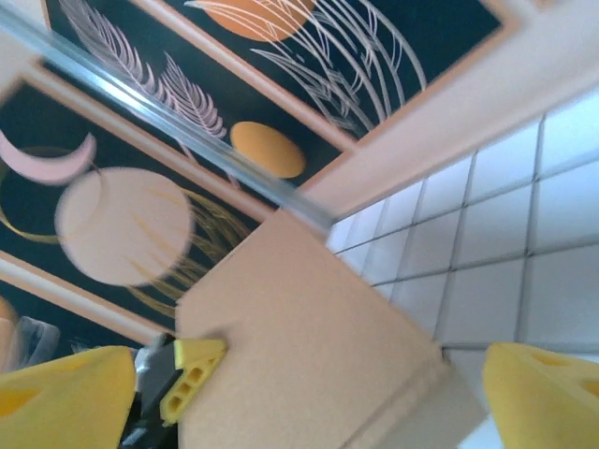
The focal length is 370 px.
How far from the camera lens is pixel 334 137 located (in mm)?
704

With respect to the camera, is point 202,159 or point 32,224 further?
point 202,159

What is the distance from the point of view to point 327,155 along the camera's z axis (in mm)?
756

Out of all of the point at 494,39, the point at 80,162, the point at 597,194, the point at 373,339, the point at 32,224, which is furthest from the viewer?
the point at 80,162

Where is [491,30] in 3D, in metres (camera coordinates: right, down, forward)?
(0.230, -0.236, 0.437)

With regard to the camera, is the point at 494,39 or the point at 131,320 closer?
the point at 494,39

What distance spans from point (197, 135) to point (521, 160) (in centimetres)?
65.8

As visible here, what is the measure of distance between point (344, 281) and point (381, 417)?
0.307 feet

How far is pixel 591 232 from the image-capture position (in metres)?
0.33

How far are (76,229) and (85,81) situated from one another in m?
0.33

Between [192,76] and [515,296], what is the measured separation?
64.9cm

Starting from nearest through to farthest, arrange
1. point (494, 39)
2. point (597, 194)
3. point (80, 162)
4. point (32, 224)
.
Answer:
point (597, 194), point (494, 39), point (32, 224), point (80, 162)

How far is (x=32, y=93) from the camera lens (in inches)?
29.80

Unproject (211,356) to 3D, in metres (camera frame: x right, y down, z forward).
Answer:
(-0.064, 0.095, 0.272)

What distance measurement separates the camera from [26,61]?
76.5 cm

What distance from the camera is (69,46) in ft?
2.50

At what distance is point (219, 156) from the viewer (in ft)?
2.84

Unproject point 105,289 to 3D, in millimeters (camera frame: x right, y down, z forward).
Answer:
(-377, 119, 714)

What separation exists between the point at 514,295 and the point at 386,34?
14.33 inches

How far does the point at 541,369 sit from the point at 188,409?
255 mm

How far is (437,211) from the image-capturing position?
552 mm

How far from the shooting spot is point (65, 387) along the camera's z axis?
65 mm

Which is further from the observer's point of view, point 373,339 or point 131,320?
point 131,320
